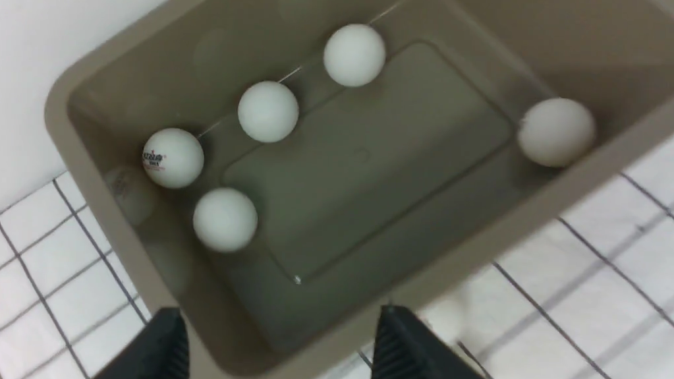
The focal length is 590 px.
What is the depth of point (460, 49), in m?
0.402
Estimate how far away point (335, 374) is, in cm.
34.3
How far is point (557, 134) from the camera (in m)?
0.334
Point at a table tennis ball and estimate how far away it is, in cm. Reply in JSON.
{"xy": [353, 55], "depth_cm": 37.9}
